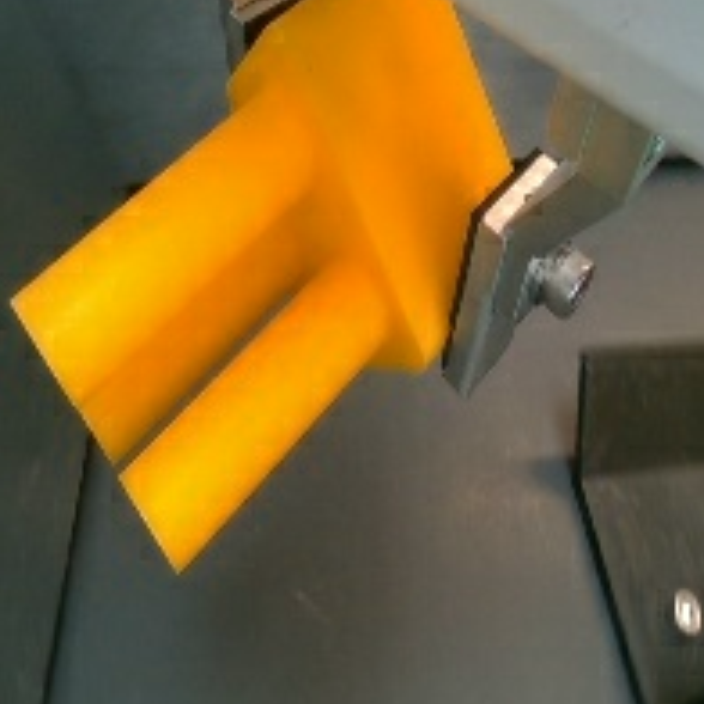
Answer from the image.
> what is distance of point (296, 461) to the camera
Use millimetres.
239
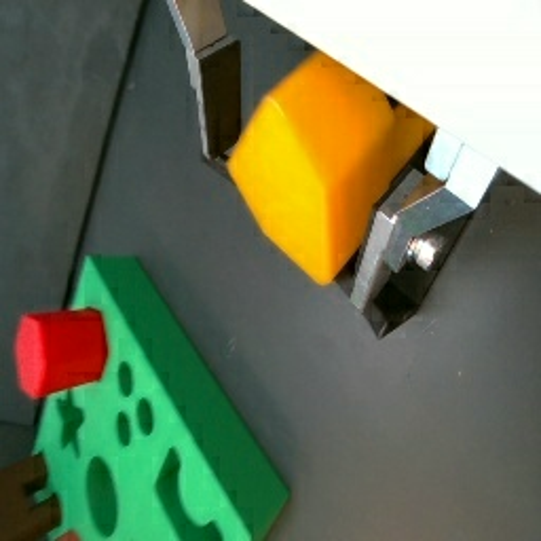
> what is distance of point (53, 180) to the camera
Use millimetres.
366
